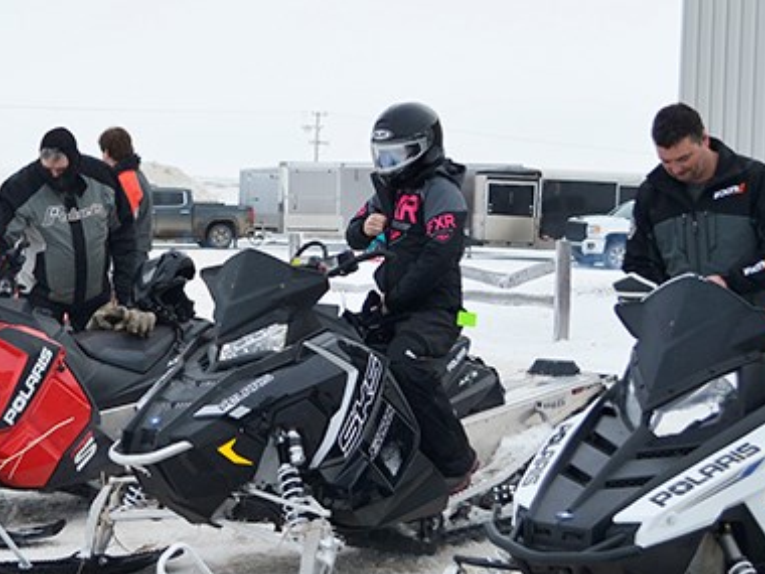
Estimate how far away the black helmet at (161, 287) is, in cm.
616.0
